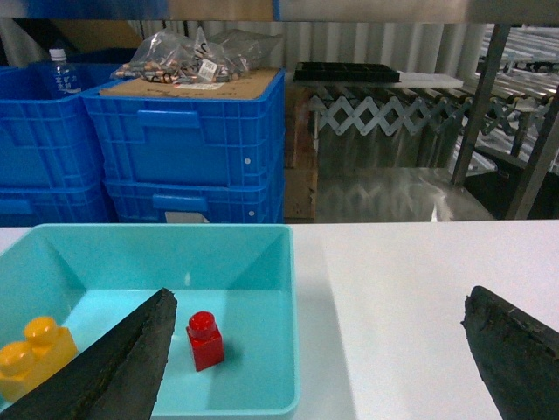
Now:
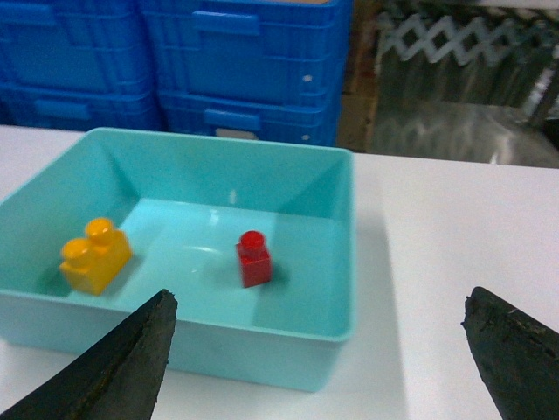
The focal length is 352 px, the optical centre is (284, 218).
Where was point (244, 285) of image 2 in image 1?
[197, 369]
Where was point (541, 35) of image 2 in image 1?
[447, 108]
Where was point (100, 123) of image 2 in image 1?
[44, 217]
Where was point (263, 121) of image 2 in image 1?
[209, 201]
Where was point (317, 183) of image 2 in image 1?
[262, 257]
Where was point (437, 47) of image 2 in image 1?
[365, 122]
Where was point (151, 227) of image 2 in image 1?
[98, 319]
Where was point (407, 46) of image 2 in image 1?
[339, 123]
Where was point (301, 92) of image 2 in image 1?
[243, 173]
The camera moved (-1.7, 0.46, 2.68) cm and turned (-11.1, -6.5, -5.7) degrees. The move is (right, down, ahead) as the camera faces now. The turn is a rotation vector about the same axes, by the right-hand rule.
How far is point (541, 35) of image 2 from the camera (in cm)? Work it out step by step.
Same point in image 1: (447, 108)
Lens distortion: small
Corrected for the turn = (447, 108) rotated by (11.1, 6.5, 5.7) degrees = (531, 39)
Parallax in x = 531 - 541 = -10 px
Pixels from centre = 531 - 284 = 247 px
Depth = (focal length * move right - pixels from centre * move ahead) / parallax = (352 * (-1.7) - 247 * 2.68) / (-10) = (-598.4 - 661.96) / (-10) = -1260.36 / (-10) = 126.0 cm
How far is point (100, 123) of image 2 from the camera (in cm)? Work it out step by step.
Same point in image 1: (44, 217)
Lens distortion: small
Corrected for the turn = (44, 217) rotated by (11.1, 6.5, 5.7) degrees = (98, 129)
Parallax in y = 129 - 123 = 6 px, too small to triangulate
Depth ~ 67.0 cm
